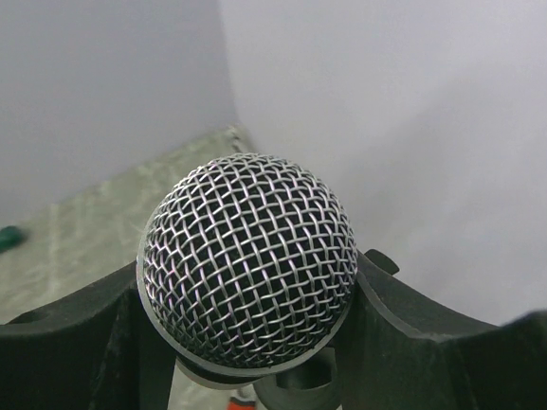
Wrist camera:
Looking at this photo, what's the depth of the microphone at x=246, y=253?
About 8.6cm
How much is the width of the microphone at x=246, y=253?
About 5.2cm
